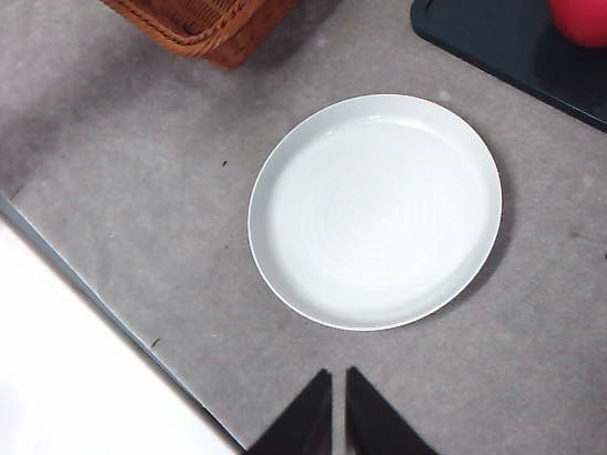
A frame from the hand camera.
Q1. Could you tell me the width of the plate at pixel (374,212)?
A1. Approximately 7 inches

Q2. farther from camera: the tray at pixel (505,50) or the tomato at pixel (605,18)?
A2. The tray

